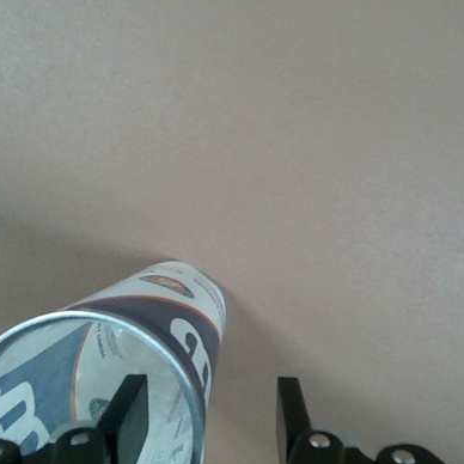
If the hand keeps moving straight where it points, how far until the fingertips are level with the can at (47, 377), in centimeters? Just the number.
2.0

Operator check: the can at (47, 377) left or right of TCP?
left

